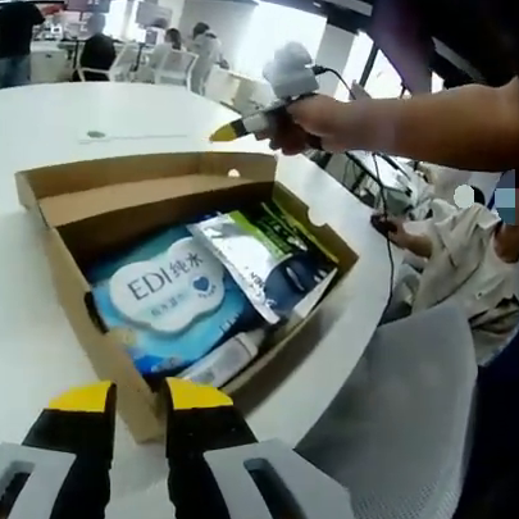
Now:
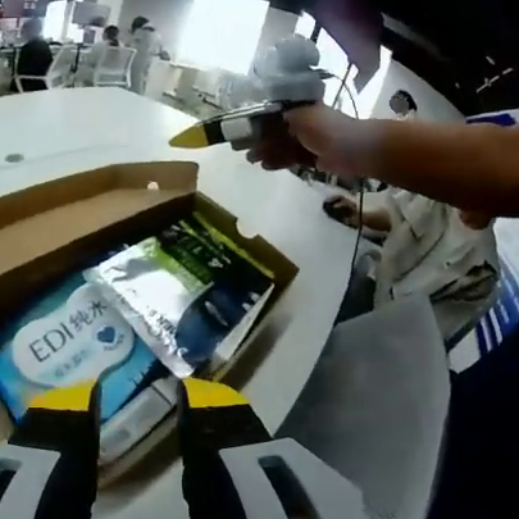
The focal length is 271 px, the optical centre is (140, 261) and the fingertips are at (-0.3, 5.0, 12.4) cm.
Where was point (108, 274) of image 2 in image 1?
[207, 232]
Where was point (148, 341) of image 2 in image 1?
[243, 288]
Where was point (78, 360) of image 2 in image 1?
[175, 302]
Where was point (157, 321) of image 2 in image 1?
[249, 275]
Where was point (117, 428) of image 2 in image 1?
[206, 370]
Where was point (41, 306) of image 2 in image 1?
[142, 251]
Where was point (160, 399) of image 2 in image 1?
[242, 349]
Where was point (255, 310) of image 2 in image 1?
[324, 284]
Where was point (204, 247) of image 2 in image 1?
[282, 227]
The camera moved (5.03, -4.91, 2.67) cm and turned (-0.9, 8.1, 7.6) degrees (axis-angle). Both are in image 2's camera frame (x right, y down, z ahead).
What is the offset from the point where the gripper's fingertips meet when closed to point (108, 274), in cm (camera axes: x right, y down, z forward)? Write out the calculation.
Match in image 1: (207, 232)
Lens distortion: small
With the camera's turn undone = (207, 232) rotated by (0.9, -8.1, -7.6) degrees = (163, 222)
Parallax in x = 163 - 108 = 55 px
Pixels from centre = 163 - 140 = 23 px
Depth = (focal length * move right - pixels from centre * move ahead) / parallax = (271 * 5.03 - 23 * 2.67) / 55 = (1363.13 - 61.41) / 55 = 1301.72 / 55 = 23.7 cm
Right of the camera = (x - centre x) * depth / focal length = (108 - 140) * 23.7 / 271 = -2.8 cm
Down from the camera = (y - centre y) * depth / focal length = (274 - 261) * 23.7 / 271 = 1.1 cm
From the fingertips = (right, down, depth) - fingertips = (-2.8, 1.1, 23.7) - (-0.3, 5.0, 12.4) = (-2.5, -3.9, 11.3) cm
Is that point where the fingertips would close? no
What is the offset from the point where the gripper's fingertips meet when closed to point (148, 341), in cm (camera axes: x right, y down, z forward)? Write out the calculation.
Match in image 1: (243, 288)
Lens distortion: small
With the camera's turn undone = (243, 288) rotated by (0.9, -8.1, -7.6) degrees = (203, 272)
Parallax in y = 272 - 341 = -69 px
Pixels from centre = 272 - 261 = 11 px
Depth = (focal length * move down - pixels from centre * move ahead) / parallax = (271 * (-4.91) - 11 * 2.67) / (-69) = (-1330.61 - 29.37) / (-69) = -1359.98 / (-69) = 19.7 cm
Right of the camera ≈ 0.5 cm
Down from the camera ≈ 6.0 cm
From the fingertips = (right, down, depth) - fingertips = (0.5, 6.0, 19.7) - (-0.3, 5.0, 12.4) = (0.8, 1.0, 7.3) cm
Is that point where the fingertips would close? no
